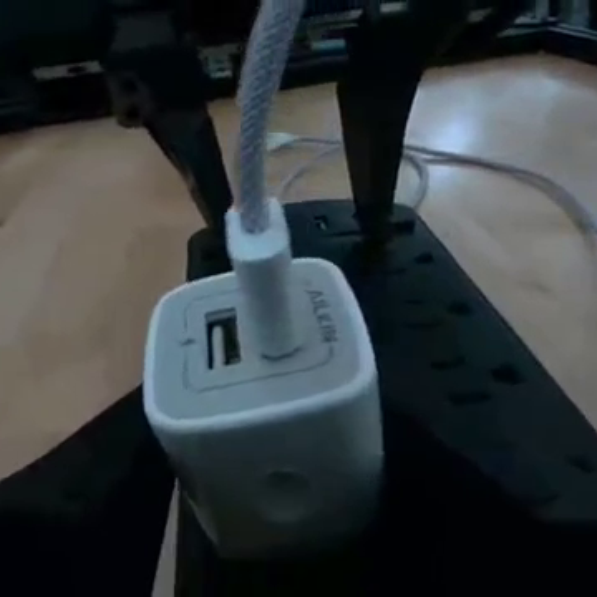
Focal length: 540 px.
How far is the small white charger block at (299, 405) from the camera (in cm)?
7.2
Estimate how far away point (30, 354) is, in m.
0.221
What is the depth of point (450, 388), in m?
0.150
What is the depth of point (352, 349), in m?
0.073
